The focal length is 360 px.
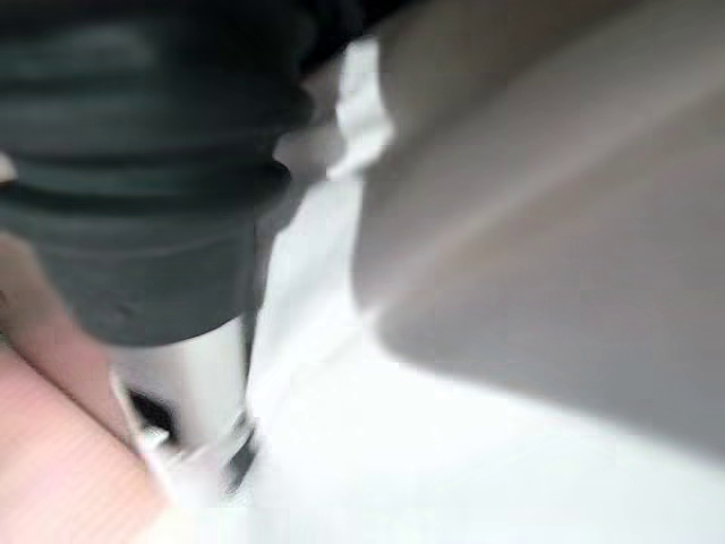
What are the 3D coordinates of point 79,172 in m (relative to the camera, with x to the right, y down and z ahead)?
(-0.052, -0.023, 0.071)

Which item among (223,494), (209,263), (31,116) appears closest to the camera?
(31,116)

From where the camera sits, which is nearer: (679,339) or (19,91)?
(19,91)

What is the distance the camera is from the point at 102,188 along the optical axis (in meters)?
0.072

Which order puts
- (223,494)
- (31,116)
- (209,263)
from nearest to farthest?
(31,116)
(209,263)
(223,494)

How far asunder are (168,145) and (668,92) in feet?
0.426

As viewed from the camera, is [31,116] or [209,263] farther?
[209,263]

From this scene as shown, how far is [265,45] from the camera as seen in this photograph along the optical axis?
0.072 metres

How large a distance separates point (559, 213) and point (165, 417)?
13.2 cm

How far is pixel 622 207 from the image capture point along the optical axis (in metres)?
0.094

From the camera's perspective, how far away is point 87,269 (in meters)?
0.080

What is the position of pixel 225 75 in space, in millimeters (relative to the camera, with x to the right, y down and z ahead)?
(-22, -40, 67)

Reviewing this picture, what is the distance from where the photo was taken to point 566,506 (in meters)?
0.102

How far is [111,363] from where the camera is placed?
0.103 metres

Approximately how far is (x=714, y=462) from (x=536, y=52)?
116mm

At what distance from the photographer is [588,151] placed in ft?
0.309

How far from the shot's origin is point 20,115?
63 mm

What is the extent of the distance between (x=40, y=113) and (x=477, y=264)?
0.104m

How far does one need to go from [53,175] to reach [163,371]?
0.056m

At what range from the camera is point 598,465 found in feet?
0.320

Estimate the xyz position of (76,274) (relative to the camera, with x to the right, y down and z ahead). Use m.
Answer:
(-0.061, -0.003, 0.081)

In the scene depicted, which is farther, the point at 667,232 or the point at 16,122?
the point at 667,232

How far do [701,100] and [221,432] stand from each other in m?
0.170
